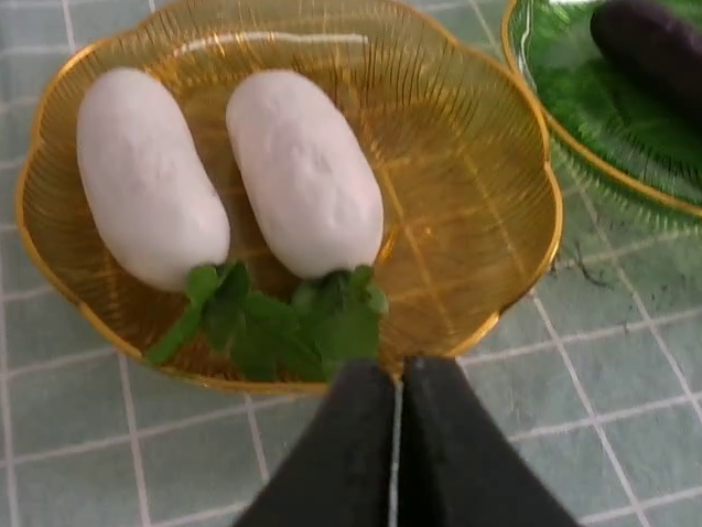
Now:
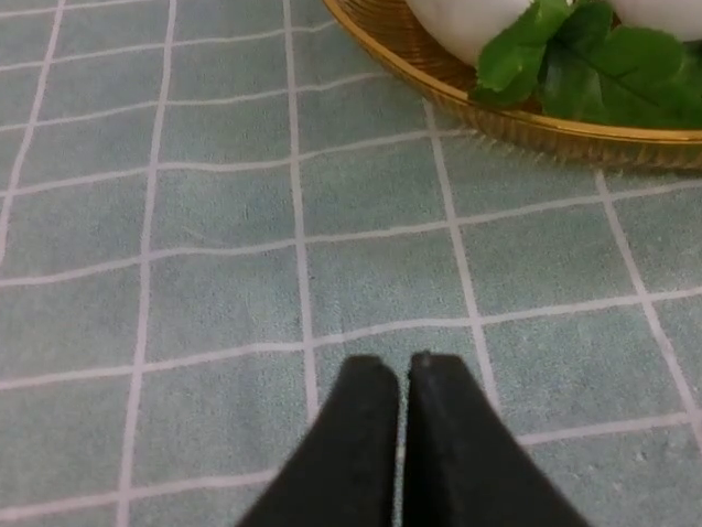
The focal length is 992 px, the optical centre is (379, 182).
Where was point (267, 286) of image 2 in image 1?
out of view
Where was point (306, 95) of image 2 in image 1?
[13, 304]
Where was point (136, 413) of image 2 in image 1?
out of view
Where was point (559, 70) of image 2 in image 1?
[212, 321]
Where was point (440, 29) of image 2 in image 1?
[125, 265]
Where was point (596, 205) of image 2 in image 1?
[242, 415]
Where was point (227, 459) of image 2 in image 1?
out of view
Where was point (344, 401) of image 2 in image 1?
on the gripper
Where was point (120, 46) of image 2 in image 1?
out of view
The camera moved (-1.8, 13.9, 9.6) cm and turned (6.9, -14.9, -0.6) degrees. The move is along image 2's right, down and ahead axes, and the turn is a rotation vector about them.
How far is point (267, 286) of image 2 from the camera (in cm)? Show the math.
Match in image 1: out of view, so can't triangulate
Estimated depth ≈ 29.5 cm
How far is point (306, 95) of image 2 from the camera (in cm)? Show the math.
Match in image 1: (13, 304)
Lens distortion: small
With the camera's turn undone = (13, 304) rotated by (-6.9, 14.9, 0.6) degrees = (280, 415)
Shift in y = 415 − 95 = 320 px
Pixels from centre = 415 − 182 = 233 px
Depth = (focal length × move down − pixels from centre × move ahead) / shift = (992 × 13.9 − 233 × 9.6) / 320 = (13788.8 − 2236.8) / 320 = 11552 / 320 = 36.1 cm
